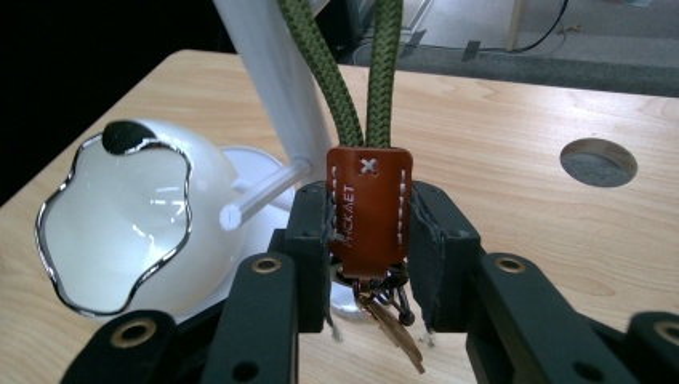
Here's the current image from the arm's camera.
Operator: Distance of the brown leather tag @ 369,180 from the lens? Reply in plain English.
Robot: From the viewpoint of this photo, the brown leather tag @ 369,180 is 8.3 cm away.
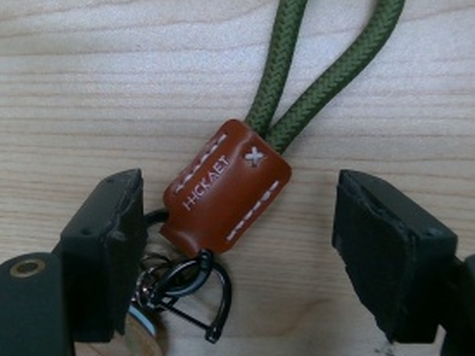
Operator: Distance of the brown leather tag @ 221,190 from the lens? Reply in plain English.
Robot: From the viewpoint of this photo, the brown leather tag @ 221,190 is 10.3 cm away.
